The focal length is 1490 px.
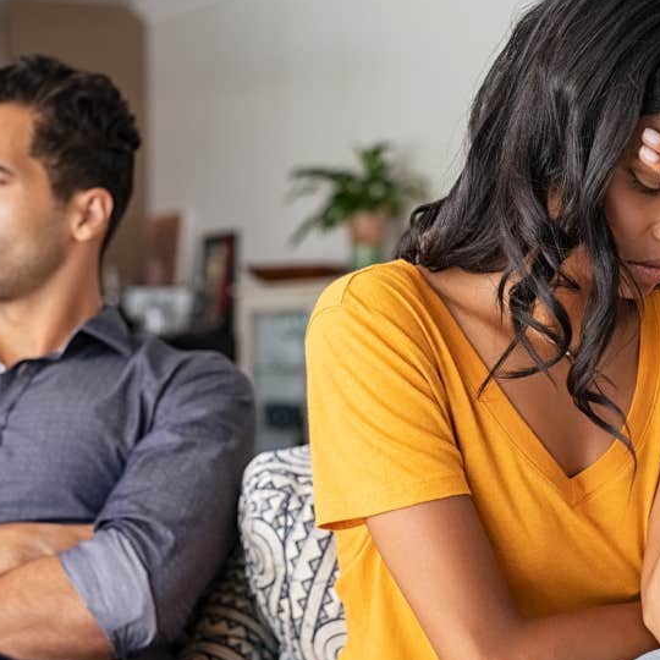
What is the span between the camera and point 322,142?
6220 mm

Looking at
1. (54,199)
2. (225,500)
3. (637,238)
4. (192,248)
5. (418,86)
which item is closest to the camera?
(637,238)

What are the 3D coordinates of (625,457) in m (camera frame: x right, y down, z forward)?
(0.28, 0.12, 1.42)

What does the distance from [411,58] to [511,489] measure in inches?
178

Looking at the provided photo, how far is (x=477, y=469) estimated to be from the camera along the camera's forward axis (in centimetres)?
136

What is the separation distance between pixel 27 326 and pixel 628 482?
958 mm

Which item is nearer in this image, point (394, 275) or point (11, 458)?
point (394, 275)

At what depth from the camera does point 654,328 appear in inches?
59.5

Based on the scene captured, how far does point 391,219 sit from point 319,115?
0.69m

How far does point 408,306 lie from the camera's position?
1.38 meters

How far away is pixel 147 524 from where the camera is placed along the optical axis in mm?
1701

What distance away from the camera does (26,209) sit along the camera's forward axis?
2.06 m

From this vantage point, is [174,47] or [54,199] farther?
[174,47]

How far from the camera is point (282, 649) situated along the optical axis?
173cm

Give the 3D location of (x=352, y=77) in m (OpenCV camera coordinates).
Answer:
(0.09, -1.02, 6.05)

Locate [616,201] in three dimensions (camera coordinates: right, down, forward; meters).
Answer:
(0.25, -0.11, 1.31)

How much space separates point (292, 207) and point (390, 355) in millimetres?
5102

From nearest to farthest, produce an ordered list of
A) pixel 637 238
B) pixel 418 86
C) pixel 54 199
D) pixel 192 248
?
pixel 637 238
pixel 54 199
pixel 418 86
pixel 192 248

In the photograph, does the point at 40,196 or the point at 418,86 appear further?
the point at 418,86

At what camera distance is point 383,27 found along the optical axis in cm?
588

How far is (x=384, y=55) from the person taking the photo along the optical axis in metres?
5.86

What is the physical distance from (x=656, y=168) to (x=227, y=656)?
83 centimetres

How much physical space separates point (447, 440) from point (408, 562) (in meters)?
0.12
